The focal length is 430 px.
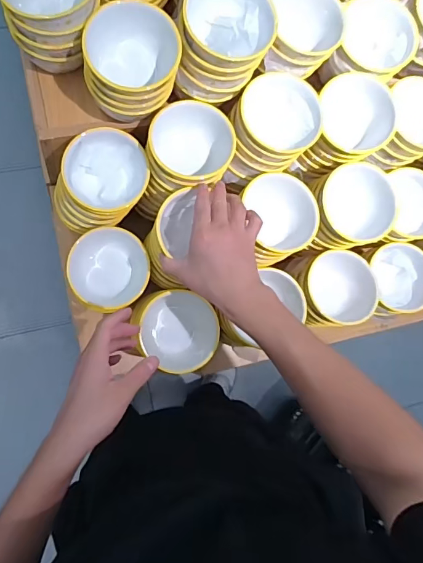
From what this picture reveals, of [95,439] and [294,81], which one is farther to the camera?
[294,81]

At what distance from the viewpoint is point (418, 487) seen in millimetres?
422

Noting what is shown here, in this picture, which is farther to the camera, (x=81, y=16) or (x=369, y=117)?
(x=369, y=117)

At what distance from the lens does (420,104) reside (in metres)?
0.67

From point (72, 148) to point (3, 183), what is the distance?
1.00 metres

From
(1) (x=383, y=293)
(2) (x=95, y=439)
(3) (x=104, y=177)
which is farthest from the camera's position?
(1) (x=383, y=293)

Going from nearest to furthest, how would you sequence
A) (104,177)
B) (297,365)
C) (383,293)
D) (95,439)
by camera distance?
(95,439) < (297,365) < (104,177) < (383,293)

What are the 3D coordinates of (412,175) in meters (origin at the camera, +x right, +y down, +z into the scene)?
(0.334, -0.185, 0.764)

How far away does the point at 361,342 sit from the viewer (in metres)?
2.15

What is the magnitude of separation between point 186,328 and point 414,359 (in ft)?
5.34

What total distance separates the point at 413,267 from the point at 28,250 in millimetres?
1175

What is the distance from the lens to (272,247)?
65.8 cm

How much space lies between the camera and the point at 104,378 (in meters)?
0.45

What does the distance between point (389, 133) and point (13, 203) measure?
3.964ft

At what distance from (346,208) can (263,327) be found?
0.27 metres

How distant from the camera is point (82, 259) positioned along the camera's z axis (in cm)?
62.8

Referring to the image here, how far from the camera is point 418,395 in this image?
6.591ft

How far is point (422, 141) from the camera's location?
0.69m

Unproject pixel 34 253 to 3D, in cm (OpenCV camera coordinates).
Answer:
(-62.2, -10.1, 142.5)

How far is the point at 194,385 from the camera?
164.5cm

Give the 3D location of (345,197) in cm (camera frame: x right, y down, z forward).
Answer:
(19.4, -12.7, 65.6)

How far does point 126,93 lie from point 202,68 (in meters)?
0.10

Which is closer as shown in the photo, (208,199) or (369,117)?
(208,199)
